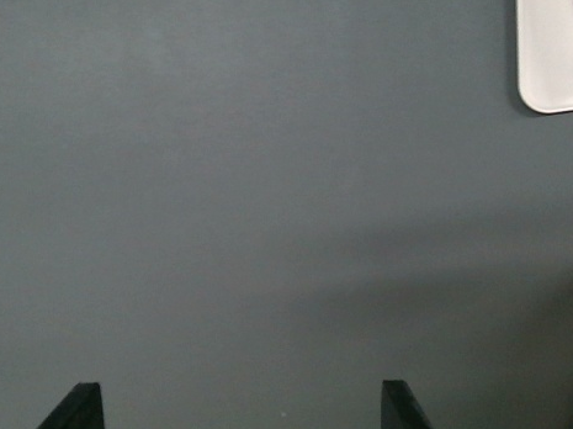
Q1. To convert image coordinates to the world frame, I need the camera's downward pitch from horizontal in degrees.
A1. 77 degrees

